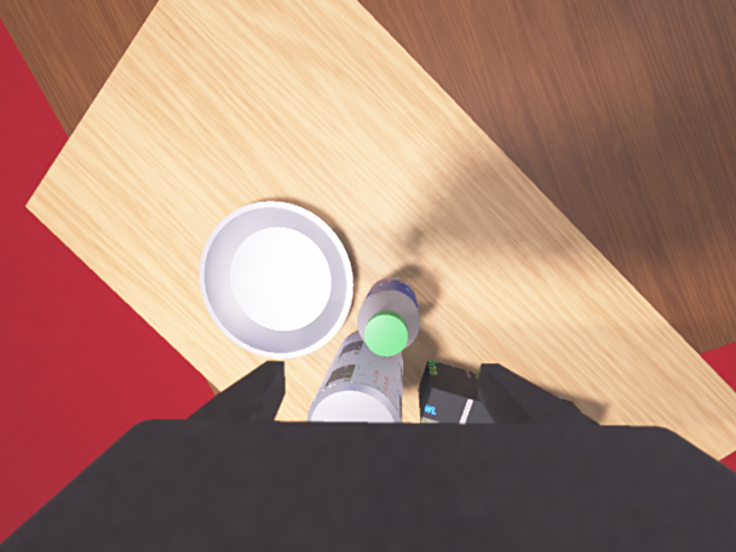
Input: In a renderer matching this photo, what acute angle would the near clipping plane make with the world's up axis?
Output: 79 deg.
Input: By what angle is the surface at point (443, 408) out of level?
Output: 0 deg.
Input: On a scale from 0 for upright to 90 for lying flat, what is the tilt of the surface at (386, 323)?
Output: 90 deg.
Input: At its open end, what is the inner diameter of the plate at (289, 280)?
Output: 142 millimetres.
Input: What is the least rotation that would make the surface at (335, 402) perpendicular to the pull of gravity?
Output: 0 deg.
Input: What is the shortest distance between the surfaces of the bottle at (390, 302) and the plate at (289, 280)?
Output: 12 millimetres.
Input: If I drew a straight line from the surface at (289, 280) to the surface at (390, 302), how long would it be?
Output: 125 millimetres.
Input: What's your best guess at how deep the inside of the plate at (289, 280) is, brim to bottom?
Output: 15 millimetres.
